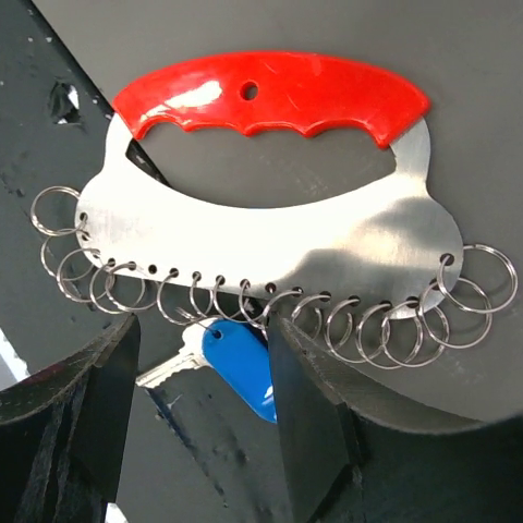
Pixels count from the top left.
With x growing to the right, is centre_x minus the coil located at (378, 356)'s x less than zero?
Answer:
yes
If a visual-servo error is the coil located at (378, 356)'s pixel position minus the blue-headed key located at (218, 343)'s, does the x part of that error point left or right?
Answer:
right
